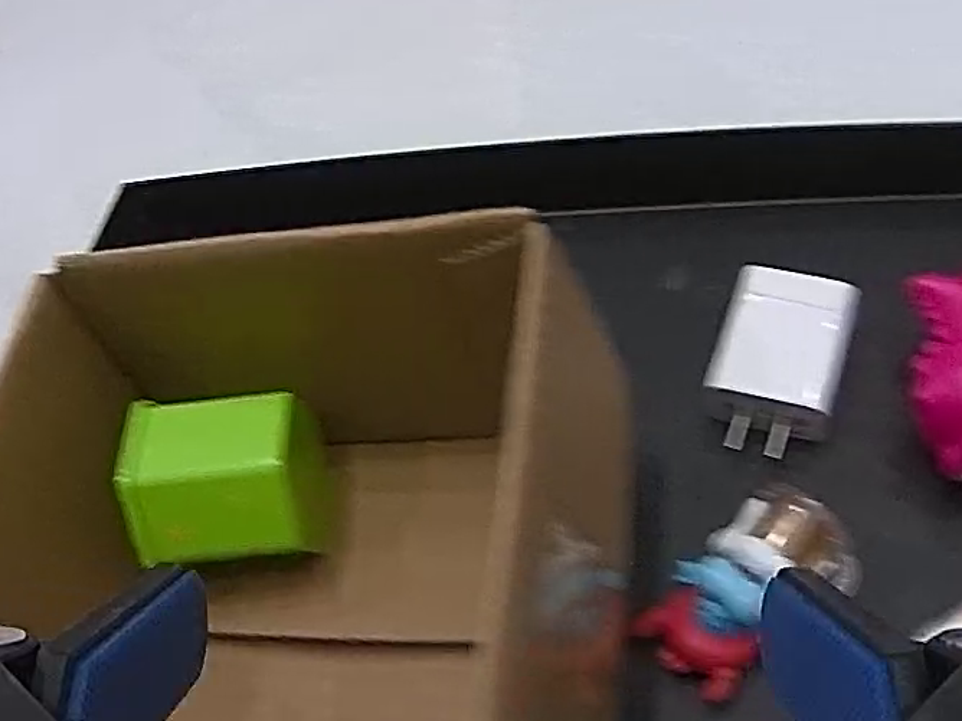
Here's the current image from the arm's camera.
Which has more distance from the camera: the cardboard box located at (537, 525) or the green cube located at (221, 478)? green cube
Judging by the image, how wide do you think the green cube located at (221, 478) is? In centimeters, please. 6.5
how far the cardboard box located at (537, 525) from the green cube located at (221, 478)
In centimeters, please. 11.2
